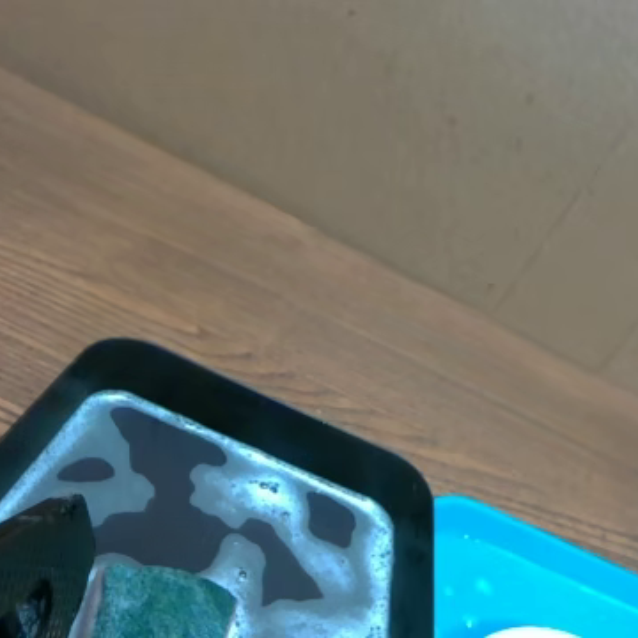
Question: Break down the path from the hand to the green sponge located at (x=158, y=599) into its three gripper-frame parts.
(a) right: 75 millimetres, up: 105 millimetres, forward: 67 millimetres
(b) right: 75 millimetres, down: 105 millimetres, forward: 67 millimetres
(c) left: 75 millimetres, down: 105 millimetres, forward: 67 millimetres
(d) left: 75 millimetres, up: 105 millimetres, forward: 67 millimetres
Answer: (c) left: 75 millimetres, down: 105 millimetres, forward: 67 millimetres

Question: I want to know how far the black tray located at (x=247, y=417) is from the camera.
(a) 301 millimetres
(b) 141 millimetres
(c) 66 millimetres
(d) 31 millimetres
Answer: (a) 301 millimetres

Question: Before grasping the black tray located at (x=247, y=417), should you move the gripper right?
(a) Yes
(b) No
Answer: (b) No

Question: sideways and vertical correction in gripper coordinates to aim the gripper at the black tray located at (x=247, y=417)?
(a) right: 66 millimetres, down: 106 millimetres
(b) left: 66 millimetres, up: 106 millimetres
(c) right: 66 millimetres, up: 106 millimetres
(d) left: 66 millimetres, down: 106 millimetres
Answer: (d) left: 66 millimetres, down: 106 millimetres

